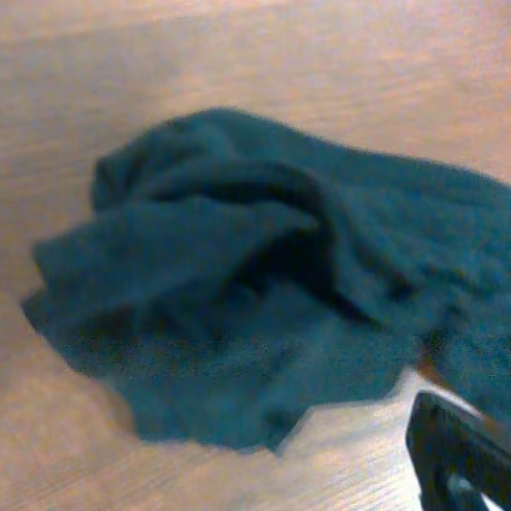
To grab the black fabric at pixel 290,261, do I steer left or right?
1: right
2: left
1
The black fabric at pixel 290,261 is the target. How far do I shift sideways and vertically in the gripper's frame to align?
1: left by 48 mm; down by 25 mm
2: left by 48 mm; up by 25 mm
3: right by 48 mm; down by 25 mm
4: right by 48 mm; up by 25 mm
3
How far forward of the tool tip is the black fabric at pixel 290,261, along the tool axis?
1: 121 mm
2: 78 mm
1
